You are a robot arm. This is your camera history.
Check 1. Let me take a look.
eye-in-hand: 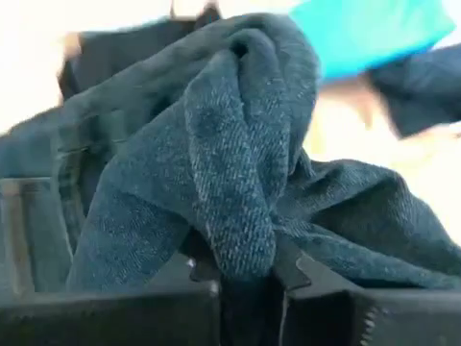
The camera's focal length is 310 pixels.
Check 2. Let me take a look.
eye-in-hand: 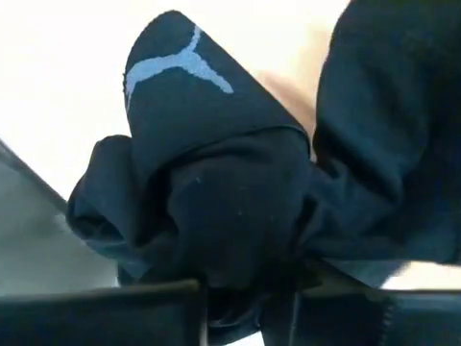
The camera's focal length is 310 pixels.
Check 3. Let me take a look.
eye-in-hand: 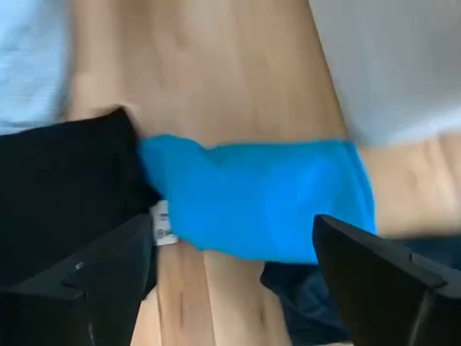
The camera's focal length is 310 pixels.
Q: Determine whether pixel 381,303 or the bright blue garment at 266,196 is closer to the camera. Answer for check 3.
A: pixel 381,303
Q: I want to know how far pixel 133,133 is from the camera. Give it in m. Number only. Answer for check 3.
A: 0.256
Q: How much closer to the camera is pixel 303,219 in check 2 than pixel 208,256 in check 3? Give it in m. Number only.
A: 0.145
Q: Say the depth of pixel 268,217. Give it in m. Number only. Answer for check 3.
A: 0.222
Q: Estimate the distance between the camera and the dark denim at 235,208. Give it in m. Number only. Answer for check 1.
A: 0.083
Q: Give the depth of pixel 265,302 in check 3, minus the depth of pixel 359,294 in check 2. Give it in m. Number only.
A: 0.212
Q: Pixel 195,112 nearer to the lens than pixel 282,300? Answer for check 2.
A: nope
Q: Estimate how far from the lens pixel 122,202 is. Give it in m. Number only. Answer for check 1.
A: 0.115
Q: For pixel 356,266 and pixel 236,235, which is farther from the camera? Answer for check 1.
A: pixel 356,266
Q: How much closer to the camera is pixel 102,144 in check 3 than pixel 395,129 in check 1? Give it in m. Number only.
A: 0.046
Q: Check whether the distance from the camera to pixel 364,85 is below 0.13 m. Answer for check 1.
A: nope
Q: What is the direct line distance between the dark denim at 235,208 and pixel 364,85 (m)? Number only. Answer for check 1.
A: 0.275
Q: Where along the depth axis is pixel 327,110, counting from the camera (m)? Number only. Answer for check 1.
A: 0.312
